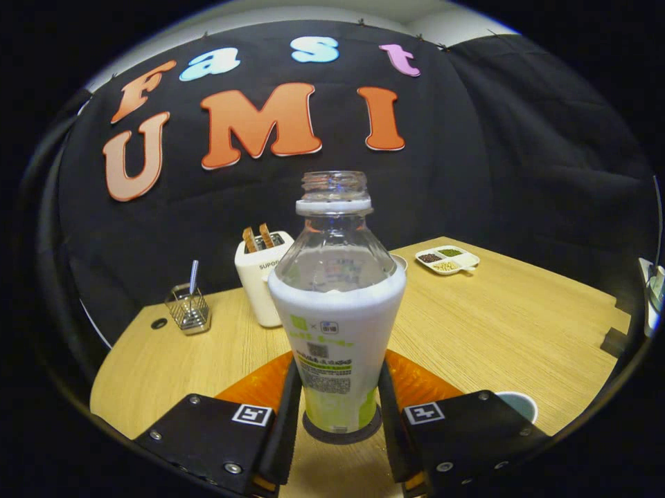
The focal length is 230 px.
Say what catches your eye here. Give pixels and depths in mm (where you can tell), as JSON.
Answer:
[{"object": "white toaster", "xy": [258, 279], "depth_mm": 359}, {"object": "uncapped clear bottle", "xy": [337, 331]}, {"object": "wooden table", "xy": [515, 325], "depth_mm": 272}, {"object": "dark round coaster", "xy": [368, 429]}, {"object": "wire holder", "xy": [189, 310]}, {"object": "cup", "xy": [522, 405]}]

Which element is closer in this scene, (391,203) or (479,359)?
(479,359)

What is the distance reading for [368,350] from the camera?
8.8 centimetres

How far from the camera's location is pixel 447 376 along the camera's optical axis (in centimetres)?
22.3

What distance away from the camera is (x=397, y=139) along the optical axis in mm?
693

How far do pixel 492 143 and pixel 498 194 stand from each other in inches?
12.61

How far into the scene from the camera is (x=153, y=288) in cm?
55.3

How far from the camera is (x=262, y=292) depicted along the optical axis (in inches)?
14.45

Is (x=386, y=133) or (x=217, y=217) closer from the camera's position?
(x=217, y=217)

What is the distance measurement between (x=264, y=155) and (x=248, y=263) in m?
0.401

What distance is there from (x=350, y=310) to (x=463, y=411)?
0.224 feet

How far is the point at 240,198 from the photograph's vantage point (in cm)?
58.6

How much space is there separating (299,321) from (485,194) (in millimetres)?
1185

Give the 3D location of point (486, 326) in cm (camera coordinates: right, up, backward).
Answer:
(25.7, -14.7, -29.5)

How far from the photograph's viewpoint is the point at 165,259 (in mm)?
550

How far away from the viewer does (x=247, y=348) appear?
12.82 inches

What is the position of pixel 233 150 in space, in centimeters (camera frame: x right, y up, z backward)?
(-28.0, 32.0, -53.8)

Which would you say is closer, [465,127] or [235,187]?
[235,187]
